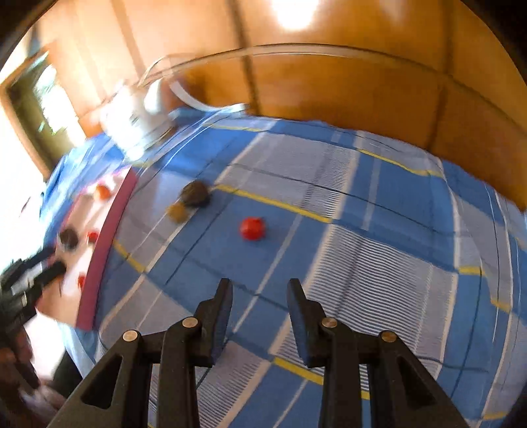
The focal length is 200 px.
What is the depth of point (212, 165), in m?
0.31
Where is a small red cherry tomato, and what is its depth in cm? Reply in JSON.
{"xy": [252, 228], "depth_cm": 21.1}
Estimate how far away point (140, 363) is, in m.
0.05
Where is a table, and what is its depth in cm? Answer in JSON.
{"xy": [379, 230], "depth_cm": 20.1}
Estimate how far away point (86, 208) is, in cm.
32.9
